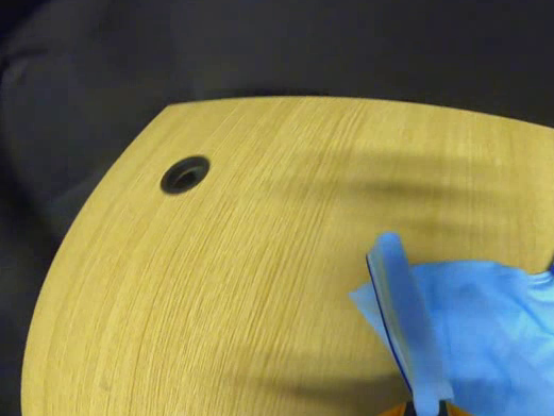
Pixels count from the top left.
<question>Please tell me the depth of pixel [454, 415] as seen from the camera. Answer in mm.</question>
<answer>96 mm from the camera.</answer>
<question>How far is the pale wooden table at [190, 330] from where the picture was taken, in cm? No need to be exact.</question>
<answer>Estimated at 23 cm.</answer>
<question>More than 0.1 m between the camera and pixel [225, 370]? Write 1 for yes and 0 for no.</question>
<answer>1</answer>
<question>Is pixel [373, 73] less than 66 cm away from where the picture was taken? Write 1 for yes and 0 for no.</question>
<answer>1</answer>
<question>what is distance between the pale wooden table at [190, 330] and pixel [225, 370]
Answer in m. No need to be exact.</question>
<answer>Roughly 0.05 m.</answer>
